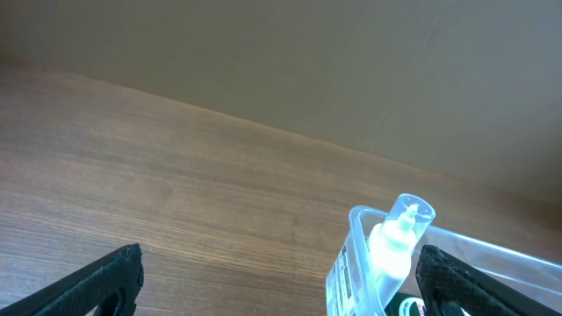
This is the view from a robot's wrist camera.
- Figure out whether point (486, 117) or point (324, 297) is nearer the camera. Use a full sentence.
- Of point (324, 297) and point (486, 117), the camera is closer to point (324, 297).
- Distance of point (516, 96) from the lens in cm? Tell me briefly.
- Point (516, 96) is at a depth of 59.3 centimetres.
- Depth reading at point (198, 104) in cm? Tell me briefly.
- From the lens, point (198, 104) is about 59.6 centimetres away.
- How much further away from here is point (328, 138) than point (316, 17) in cm? Use a full sentence.
- Along the viewing axis, point (328, 138) lies beyond point (316, 17) by 12.8 centimetres.
